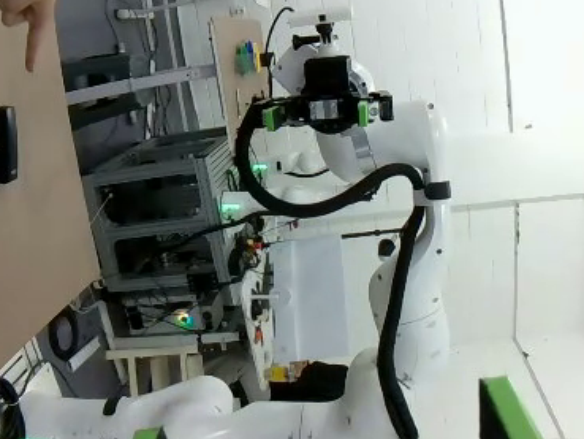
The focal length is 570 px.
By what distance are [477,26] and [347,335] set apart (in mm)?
2214

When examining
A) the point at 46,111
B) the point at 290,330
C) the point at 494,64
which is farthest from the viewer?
the point at 494,64

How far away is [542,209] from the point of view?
364.6 cm

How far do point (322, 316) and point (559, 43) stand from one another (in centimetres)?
240.1

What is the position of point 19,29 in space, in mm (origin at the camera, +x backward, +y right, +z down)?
(-874, -465, -330)

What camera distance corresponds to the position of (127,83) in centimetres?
235.0

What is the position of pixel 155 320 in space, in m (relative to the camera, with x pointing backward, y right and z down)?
(-2.739, -0.671, 0.493)

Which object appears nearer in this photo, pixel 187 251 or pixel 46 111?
pixel 46 111

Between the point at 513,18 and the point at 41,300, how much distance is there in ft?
11.012

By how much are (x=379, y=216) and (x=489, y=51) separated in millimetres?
1314

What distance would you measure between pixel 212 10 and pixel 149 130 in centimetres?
101.3

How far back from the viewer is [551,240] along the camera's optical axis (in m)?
3.687

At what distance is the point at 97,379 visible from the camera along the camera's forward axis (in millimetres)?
2452

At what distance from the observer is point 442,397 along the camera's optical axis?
356.4 cm

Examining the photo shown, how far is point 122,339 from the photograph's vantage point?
2.644m

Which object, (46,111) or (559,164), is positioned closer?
(46,111)

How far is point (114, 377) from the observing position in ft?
8.610

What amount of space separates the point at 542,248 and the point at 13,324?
361.6 centimetres

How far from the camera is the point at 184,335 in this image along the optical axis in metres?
2.694

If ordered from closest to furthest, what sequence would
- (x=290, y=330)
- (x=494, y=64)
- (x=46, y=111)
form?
1. (x=46, y=111)
2. (x=290, y=330)
3. (x=494, y=64)

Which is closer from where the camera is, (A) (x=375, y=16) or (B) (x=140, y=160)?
(B) (x=140, y=160)

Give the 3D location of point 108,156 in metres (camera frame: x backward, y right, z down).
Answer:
(-2.932, -0.972, -0.343)

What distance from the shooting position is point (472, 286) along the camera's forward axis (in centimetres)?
389.1
